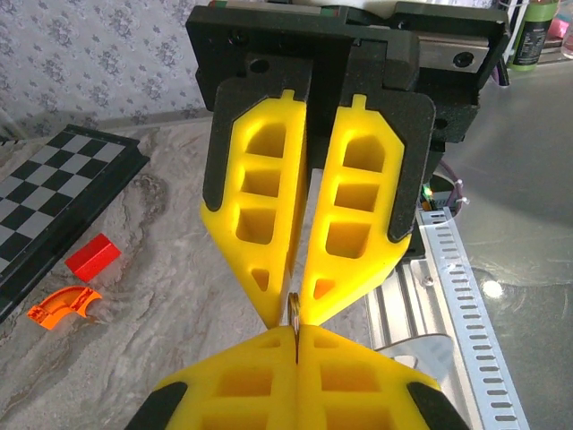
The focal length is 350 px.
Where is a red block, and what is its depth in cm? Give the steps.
Position in the image: (92, 259)
Edge pixels: (83, 246), (102, 269)
Apparent size = sqrt((102 - 83)^2 + (269 - 246)^2) = 30 px
True size ≈ 4.0 cm
Depth = focal length * true size / apparent size = 350 * 4.0 / 30 = 46.7 cm
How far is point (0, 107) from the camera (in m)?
0.742
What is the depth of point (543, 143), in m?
0.526
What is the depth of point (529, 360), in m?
0.352
